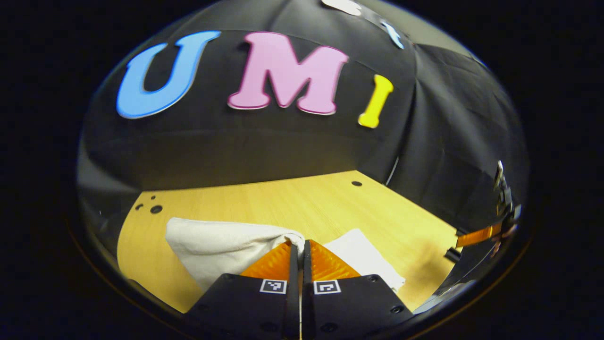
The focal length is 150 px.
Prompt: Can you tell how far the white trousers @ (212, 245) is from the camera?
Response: 5.5 inches

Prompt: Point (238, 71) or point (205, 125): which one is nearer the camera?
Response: point (238, 71)

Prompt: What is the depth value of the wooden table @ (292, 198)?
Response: 20.0 inches

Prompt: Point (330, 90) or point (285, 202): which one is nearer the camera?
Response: point (330, 90)

